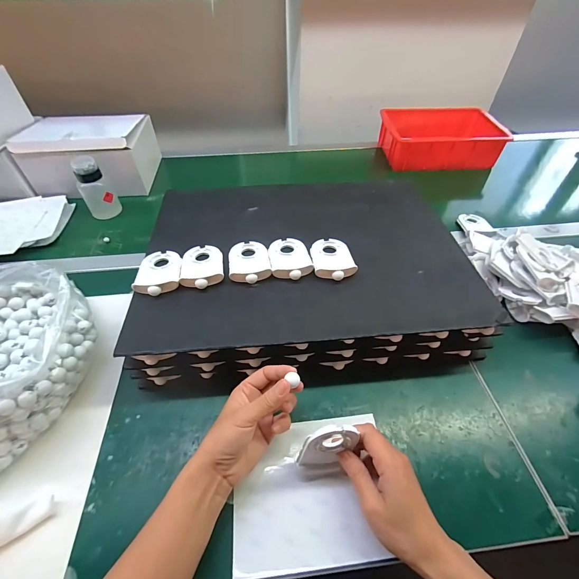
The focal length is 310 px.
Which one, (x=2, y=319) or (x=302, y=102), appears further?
(x=302, y=102)

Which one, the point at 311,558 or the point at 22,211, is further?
the point at 22,211

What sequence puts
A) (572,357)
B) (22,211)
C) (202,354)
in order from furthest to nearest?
(22,211) > (572,357) > (202,354)

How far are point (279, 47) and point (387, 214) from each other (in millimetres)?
1151

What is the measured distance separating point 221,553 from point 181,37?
157.0 centimetres

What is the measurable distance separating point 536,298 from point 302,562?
48.0cm

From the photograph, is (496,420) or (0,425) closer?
(0,425)

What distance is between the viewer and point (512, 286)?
1.661 ft

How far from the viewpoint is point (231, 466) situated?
0.984ft

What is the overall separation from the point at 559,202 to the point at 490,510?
1.31 m

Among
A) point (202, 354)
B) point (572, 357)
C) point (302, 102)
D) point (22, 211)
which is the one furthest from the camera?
point (302, 102)

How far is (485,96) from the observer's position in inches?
43.98

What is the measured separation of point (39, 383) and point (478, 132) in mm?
1132

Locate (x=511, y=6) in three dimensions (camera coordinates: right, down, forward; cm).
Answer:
(67.1, -85.8, 93.2)

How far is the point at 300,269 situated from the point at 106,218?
19.53 inches

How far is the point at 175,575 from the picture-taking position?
262 millimetres

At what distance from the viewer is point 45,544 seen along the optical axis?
0.30 m

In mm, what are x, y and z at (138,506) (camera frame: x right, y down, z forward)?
(-160, 230, 325)

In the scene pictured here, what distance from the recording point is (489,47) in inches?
39.96

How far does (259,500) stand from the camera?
32.6 cm

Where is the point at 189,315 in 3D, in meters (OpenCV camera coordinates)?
(-0.127, 0.033, 0.392)

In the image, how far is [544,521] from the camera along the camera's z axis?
1.040ft

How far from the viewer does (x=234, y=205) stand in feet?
1.81
